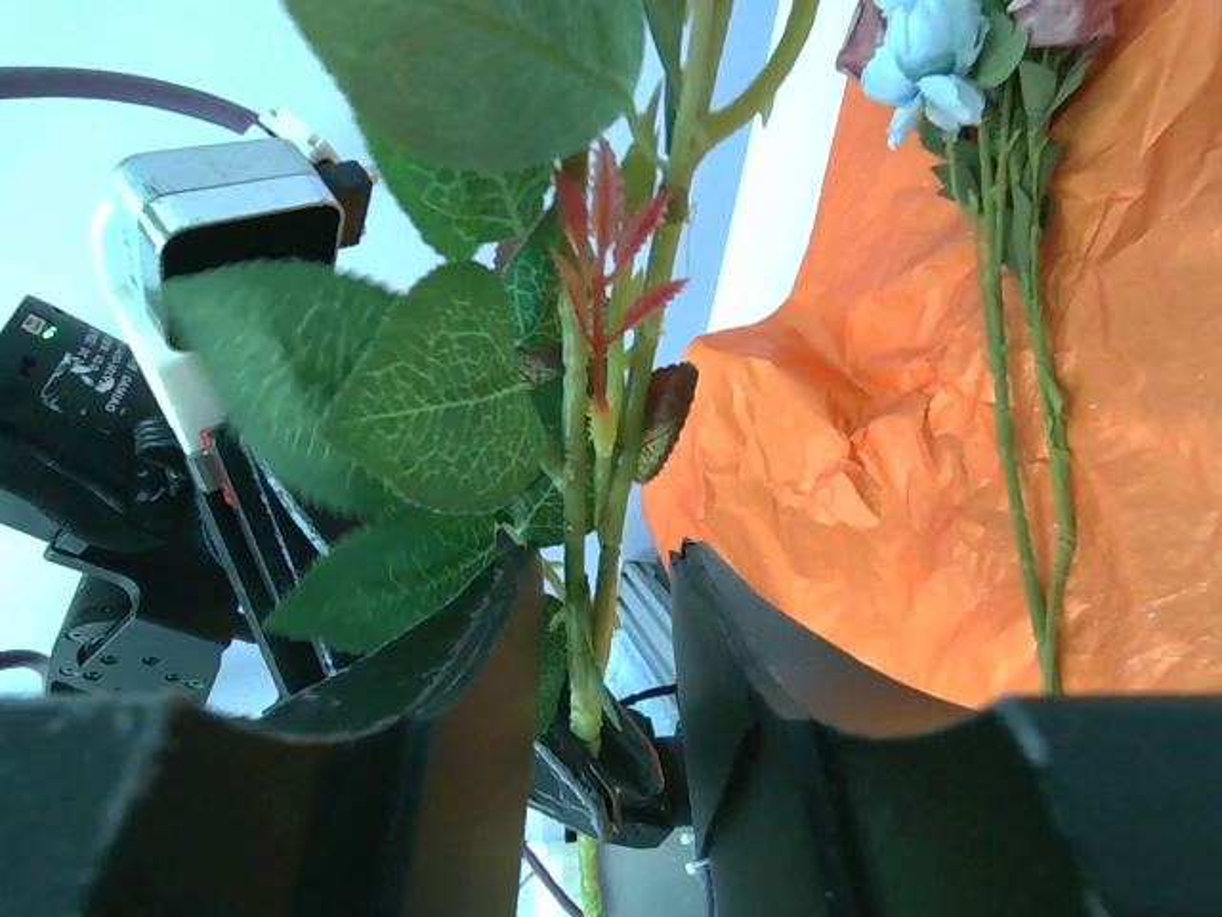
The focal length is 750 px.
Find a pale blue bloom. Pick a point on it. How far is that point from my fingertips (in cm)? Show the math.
Where the fingertips would meet: pixel (606, 556), depth ≈ 14.9 cm
Pale blue bloom: pixel (930, 46), depth ≈ 34.1 cm
Ahead = object depth - fingertip depth = 34.1 - 14.9 = 19.2 cm
Right of the fingertips ≈ 14.8 cm
Down from the fingertips ≈ -21.2 cm
Straight-line distance = √(ahead² + right² + down²) = √(19.2² + 14.8² + (-21.2)²) = 32.2 cm
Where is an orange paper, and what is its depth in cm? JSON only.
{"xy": [837, 467], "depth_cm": 45.2}
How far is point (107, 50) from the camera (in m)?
0.57
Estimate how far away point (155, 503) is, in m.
0.24
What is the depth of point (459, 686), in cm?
7.9
